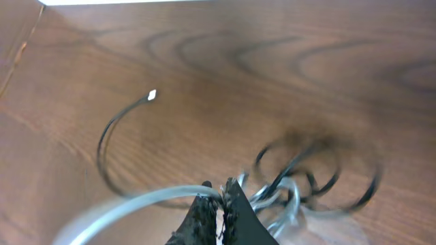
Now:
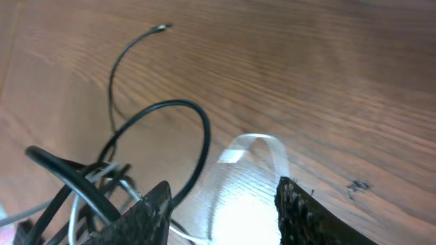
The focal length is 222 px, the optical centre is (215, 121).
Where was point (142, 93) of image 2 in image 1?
[132, 171]
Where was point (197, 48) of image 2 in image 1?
[191, 130]
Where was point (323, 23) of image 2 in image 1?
[311, 118]
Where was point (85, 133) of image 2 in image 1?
[65, 210]
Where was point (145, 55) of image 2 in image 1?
[138, 132]
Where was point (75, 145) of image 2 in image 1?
[51, 224]
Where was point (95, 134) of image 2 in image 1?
[77, 212]
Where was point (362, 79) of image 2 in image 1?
[353, 174]
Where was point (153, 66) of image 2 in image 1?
[146, 144]
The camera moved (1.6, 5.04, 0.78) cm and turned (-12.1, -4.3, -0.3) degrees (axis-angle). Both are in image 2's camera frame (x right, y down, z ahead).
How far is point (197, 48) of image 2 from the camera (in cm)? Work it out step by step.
Same point in image 1: (191, 130)
Lens distortion: small
With the camera's turn undone = (191, 130) rotated by (12.1, 4.3, 0.3) degrees = (208, 83)
Shift in y = 83 - 48 = 35 px
Pixels from centre = 83 - 121 = -38 px
Depth = (focal length * move down - pixels from centre * move ahead) / shift = (222 * 5.04 - (-38) * 0.78) / 35 = (1118.88 - (-29.64)) / 35 = 1148.52 / 35 = 32.8 cm
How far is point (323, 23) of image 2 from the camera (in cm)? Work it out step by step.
Same point in image 1: (311, 118)
Lens distortion: small
With the camera's turn undone = (311, 118) rotated by (12.1, 4.3, 0.3) degrees = (335, 70)
Shift in y = 70 - 23 = 47 px
Pixels from centre = 70 - 121 = -51 px
Depth = (focal length * move down - pixels from centre * move ahead) / shift = (222 * 5.04 - (-51) * 0.78) / 47 = (1118.88 - (-39.78)) / 47 = 1158.66 / 47 = 24.7 cm
